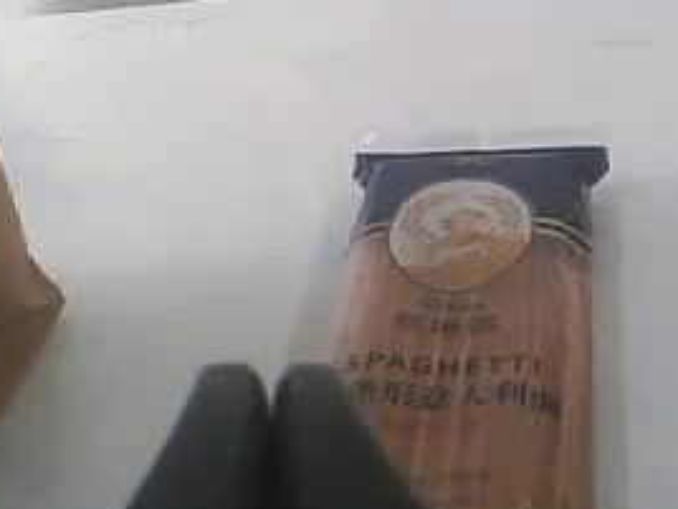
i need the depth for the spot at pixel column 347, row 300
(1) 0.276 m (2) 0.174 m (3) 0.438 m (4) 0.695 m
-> 3
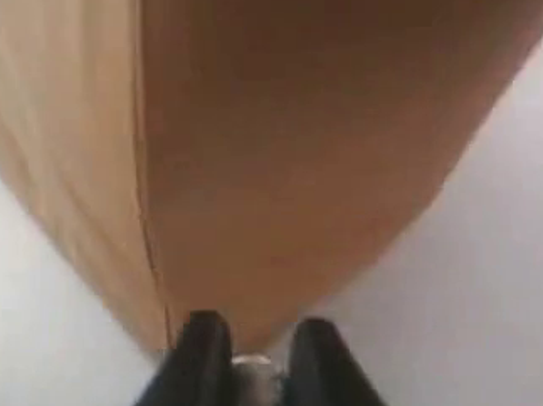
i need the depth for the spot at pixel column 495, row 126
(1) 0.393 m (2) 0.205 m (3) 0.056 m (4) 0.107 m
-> 1
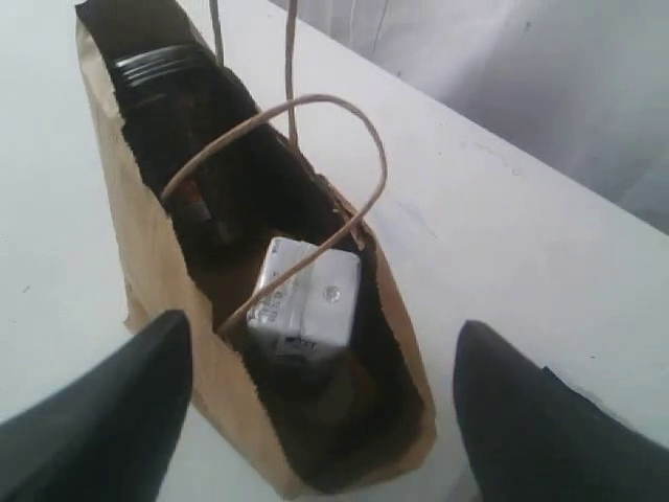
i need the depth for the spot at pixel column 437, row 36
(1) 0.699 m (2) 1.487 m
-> 1
